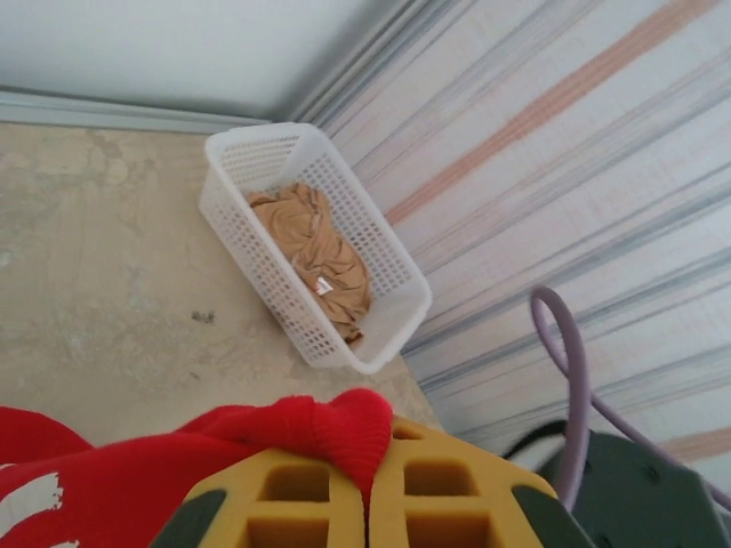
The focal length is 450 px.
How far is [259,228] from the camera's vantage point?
51.0 cm

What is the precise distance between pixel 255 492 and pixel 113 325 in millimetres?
451

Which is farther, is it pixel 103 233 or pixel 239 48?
pixel 239 48

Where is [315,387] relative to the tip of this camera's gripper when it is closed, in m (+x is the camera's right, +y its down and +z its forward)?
(-0.061, 0.123, 0.506)

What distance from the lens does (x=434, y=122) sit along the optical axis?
731 mm

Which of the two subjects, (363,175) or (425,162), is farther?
(363,175)

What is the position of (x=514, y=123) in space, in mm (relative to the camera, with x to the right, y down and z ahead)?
(232, -222, 669)

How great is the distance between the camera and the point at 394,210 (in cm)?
80.0

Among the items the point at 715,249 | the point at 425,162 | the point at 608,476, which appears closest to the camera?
the point at 608,476

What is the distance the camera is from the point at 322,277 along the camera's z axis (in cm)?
65.0

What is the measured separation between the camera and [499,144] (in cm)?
68.5

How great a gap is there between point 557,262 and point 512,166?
0.16m

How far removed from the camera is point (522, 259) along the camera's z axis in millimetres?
701

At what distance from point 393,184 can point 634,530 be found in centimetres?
68.3

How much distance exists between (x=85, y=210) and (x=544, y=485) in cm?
54.1

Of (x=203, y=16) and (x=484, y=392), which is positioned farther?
(x=484, y=392)

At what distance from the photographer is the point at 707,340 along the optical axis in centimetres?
59.4

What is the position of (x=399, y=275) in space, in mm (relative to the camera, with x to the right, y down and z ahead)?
(63, 8, 733)

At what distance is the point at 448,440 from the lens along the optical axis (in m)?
0.08

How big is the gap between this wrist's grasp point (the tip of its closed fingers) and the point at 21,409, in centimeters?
39.5

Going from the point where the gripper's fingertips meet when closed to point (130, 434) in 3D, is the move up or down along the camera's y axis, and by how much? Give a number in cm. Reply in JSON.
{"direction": "down", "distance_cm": 11.8}

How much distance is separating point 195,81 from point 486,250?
544mm

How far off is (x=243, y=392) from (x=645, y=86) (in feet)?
2.10

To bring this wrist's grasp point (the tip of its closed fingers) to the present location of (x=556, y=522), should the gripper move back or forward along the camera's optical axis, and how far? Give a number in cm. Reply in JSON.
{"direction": "back", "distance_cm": 3.9}

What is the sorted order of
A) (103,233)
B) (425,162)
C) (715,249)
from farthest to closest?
(425,162) > (715,249) > (103,233)

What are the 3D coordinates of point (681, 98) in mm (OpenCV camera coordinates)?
(408, -219, 560)

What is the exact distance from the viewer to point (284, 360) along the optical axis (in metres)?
0.58
